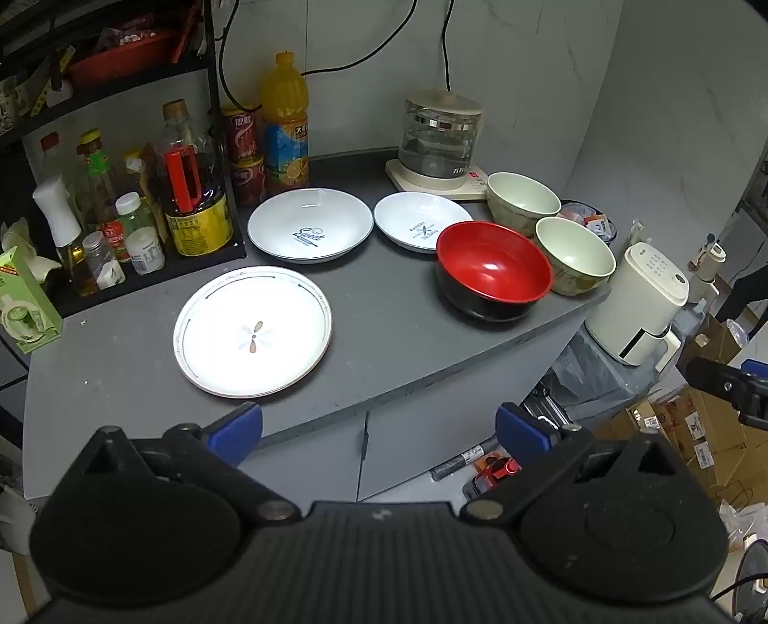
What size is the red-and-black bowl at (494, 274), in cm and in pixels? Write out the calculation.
True size ~ 15.8 cm
Edges: (437, 249), (544, 295)
Apparent size = sqrt((544 - 437)**2 + (295 - 249)**2) = 116 px
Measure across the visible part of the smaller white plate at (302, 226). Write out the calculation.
True size ~ 20.2 cm
Edges: (247, 225), (372, 225)
Apparent size = 372 - 247 = 125 px
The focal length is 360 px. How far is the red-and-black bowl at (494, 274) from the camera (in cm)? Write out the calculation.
Distance from the camera = focal length * true size / apparent size = 360 * 15.8 / 116 = 49.0 cm
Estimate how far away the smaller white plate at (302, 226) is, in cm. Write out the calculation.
Distance from the camera = focal length * true size / apparent size = 360 * 20.2 / 125 = 58.2 cm
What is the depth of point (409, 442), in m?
0.65
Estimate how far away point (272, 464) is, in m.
0.44
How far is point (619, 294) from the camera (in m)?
0.71
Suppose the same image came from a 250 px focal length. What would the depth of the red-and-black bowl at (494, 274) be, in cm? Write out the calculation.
Distance from the camera = focal length * true size / apparent size = 250 * 15.8 / 116 = 34.1 cm
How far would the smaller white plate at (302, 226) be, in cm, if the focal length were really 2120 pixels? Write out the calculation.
Distance from the camera = focal length * true size / apparent size = 2120 * 20.2 / 125 = 342.6 cm
